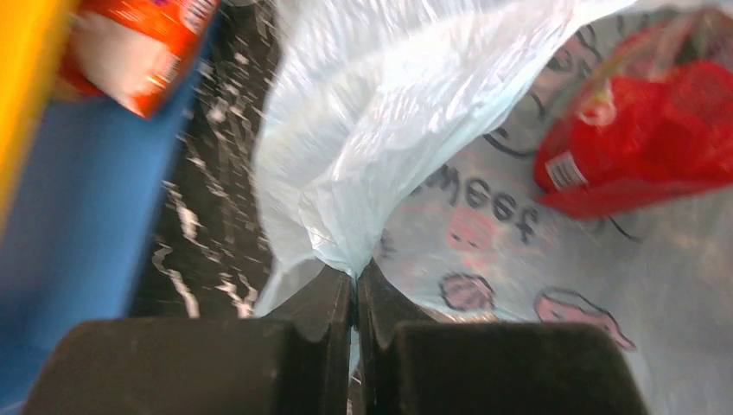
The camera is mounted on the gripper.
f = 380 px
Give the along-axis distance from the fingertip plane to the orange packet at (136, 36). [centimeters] 19.5 cm in the pointing direction.
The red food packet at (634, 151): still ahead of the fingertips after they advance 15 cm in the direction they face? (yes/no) no
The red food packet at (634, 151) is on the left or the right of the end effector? Should be right.
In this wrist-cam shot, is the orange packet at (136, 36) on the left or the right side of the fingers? Left, I think.
